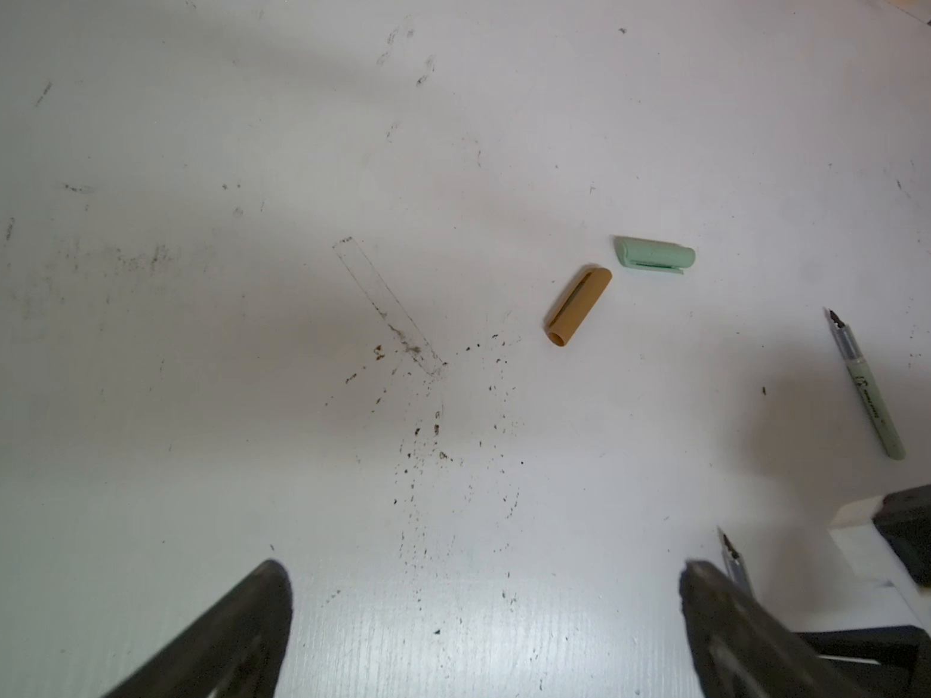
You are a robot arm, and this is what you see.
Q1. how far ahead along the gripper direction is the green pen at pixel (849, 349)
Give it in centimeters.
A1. 22.4

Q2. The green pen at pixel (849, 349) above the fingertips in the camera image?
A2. yes

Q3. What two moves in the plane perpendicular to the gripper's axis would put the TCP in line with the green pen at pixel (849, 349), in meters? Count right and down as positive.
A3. +0.293, +0.051

